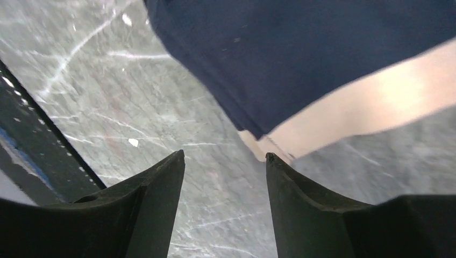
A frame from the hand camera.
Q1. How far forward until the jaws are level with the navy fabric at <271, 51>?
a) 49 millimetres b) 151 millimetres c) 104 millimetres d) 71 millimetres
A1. a

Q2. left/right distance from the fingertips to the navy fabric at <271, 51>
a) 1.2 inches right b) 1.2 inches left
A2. a

